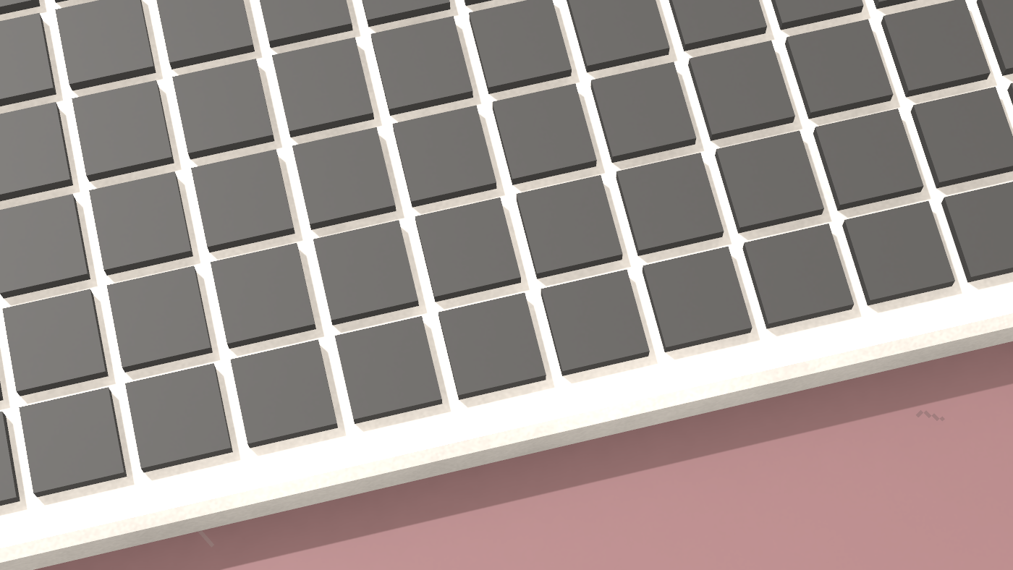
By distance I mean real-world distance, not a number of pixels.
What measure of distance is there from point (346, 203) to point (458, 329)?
0.032 meters

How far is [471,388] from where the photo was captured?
1.216 feet

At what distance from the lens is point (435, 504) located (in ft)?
1.250

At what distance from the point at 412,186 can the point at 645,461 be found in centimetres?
6.6

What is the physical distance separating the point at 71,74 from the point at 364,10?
5.6 centimetres

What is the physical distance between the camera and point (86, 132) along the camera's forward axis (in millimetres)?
387

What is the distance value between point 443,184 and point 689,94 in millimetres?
50

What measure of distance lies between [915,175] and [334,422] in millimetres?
115

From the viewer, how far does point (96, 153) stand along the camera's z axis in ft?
1.267

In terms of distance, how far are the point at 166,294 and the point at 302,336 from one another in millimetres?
26

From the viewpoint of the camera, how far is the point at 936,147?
38.6 cm

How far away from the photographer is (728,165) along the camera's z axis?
1.263 feet

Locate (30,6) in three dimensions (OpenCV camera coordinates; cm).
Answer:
(-9.1, -5.3, 39.9)

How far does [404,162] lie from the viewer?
1.264ft

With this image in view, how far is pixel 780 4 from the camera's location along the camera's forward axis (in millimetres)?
396

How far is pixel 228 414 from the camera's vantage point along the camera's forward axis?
0.372 m

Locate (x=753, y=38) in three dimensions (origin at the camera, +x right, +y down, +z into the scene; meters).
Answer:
(0.047, -0.047, 0.397)

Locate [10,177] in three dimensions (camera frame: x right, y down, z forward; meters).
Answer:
(-0.091, -0.020, 0.384)
